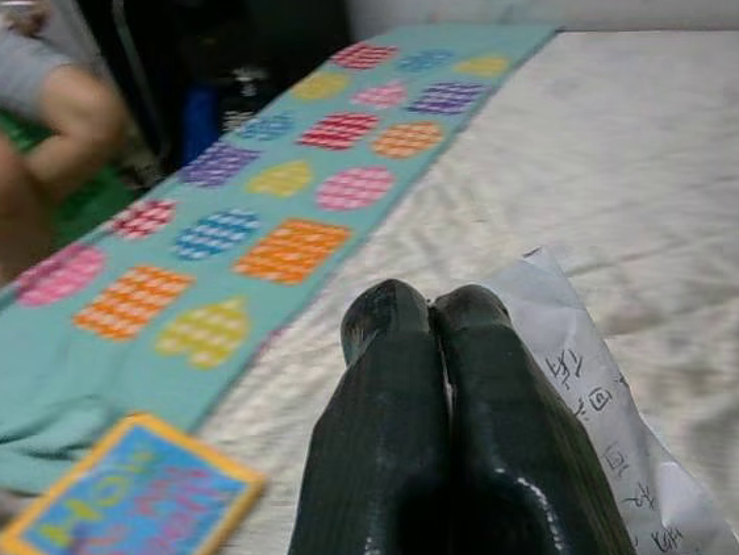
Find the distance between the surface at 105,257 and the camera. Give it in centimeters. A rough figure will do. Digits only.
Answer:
86
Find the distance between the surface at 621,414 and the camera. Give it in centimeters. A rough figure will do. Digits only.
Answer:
11
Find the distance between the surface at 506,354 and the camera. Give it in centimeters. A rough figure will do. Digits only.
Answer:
7
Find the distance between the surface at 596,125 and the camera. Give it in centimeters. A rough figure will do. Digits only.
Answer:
86
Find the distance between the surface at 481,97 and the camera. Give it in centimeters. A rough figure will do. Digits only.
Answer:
101
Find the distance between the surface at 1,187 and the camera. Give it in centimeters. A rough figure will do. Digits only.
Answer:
100
